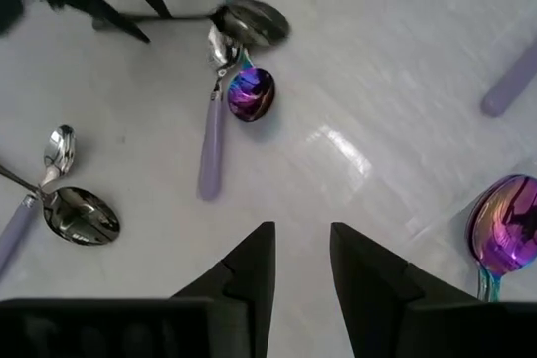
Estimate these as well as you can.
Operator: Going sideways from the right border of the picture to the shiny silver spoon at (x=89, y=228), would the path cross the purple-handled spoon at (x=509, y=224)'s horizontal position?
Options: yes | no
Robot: yes
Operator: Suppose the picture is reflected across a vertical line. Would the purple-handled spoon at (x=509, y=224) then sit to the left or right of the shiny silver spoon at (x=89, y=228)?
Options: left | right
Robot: left
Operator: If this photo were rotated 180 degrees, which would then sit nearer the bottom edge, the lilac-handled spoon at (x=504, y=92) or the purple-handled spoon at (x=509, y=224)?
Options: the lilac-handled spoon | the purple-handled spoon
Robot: the lilac-handled spoon
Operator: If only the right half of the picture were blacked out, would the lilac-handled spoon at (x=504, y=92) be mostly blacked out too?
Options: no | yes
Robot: yes
